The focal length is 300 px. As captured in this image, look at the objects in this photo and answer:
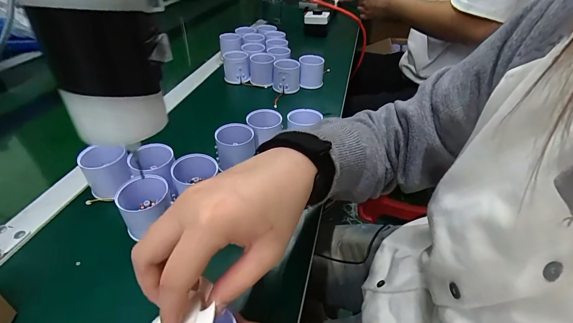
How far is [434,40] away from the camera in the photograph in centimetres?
86.5

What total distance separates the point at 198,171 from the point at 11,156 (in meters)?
0.641

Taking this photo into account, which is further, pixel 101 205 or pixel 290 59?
pixel 290 59

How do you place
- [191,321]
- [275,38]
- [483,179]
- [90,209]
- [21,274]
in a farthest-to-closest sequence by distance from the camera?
[275,38] → [90,209] → [21,274] → [483,179] → [191,321]

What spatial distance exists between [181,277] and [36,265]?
0.772 feet

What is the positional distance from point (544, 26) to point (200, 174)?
339mm

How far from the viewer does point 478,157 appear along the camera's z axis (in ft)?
0.770

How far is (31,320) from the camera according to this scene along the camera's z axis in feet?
0.877

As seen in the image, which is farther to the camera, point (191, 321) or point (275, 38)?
point (275, 38)

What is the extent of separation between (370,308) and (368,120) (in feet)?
0.850

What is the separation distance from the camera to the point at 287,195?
0.188 metres

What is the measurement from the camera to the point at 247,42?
2.248ft

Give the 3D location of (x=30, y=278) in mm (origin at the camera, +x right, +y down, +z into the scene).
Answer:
(-241, 110, 283)

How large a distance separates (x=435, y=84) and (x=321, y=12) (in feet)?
2.249

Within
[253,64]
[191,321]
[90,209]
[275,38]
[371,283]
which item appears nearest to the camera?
[191,321]

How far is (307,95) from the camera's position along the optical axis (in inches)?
24.62

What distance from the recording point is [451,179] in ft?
0.855

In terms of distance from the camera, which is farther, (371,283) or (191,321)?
(371,283)

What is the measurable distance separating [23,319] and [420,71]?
984 mm

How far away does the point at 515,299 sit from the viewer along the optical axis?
0.200 metres

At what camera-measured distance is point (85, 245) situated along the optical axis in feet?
1.048

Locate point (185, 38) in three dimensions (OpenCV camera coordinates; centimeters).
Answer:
(-43.6, -53.0, 129.8)

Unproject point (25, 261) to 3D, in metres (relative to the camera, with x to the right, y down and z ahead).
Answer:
(-0.258, 0.099, 0.298)
